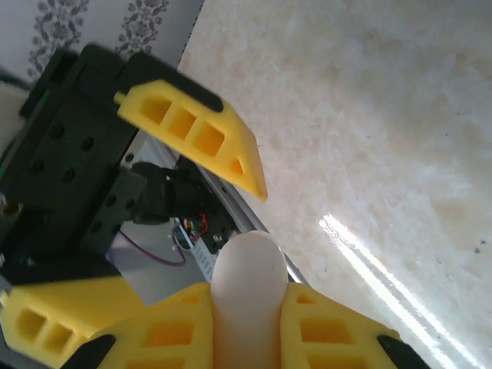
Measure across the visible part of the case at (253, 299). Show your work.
True size ≈ 1.8 cm
Edge pixels: (213, 299), (282, 299)
Size in pixels = 282 − 213 = 69 px
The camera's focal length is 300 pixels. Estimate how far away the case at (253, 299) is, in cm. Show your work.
Distance = focal length × true size / size in pixels = 300 × 1.8 / 69 = 7.8 cm
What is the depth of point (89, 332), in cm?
10.8
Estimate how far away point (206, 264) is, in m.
0.51
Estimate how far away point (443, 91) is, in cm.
27.2
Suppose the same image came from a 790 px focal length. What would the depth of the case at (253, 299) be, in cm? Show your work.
Distance = focal length × true size / size in pixels = 790 × 1.8 / 69 = 20.6 cm
